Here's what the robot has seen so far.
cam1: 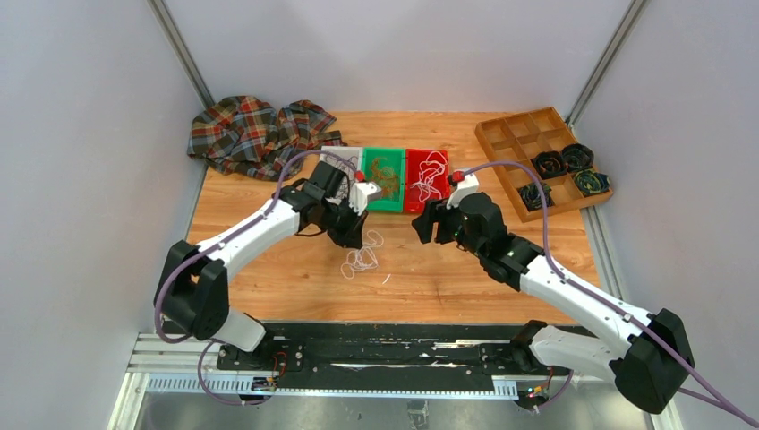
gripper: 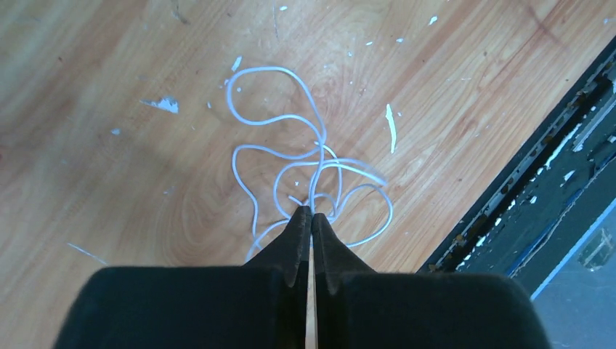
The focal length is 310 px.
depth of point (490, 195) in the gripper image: 26.8cm
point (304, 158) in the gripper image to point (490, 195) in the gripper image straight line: 17.6cm
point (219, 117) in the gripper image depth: 17.2cm
